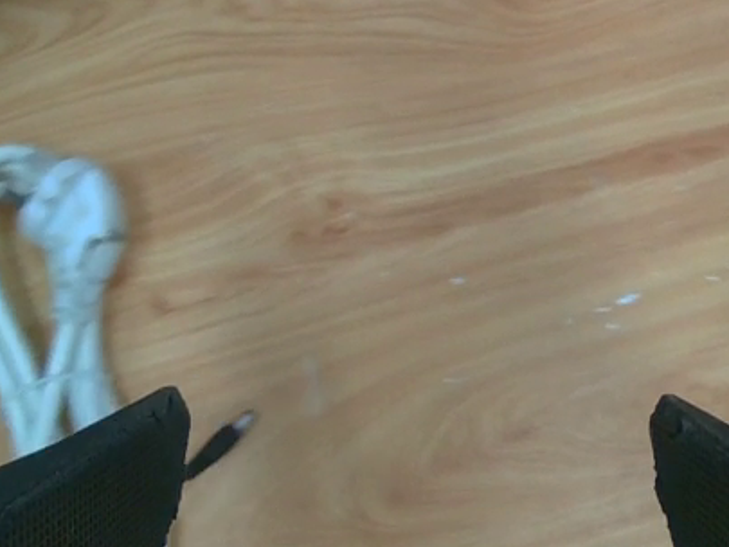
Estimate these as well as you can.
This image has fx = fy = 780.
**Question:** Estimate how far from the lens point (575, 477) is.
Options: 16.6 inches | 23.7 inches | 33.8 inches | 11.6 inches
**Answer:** 11.6 inches

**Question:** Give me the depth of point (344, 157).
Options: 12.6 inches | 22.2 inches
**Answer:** 12.6 inches

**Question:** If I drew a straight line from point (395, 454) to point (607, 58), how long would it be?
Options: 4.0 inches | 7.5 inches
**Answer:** 7.5 inches

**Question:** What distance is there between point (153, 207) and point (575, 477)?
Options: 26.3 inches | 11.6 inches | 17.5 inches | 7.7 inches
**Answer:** 7.7 inches

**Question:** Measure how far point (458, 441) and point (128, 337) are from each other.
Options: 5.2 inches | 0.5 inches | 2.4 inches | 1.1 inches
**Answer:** 5.2 inches

